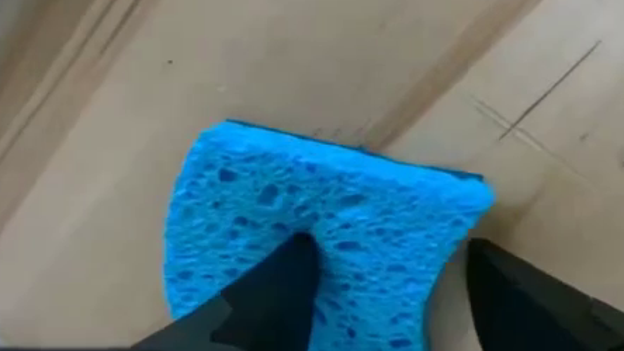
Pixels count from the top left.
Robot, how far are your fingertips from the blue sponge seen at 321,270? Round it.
1 inch.
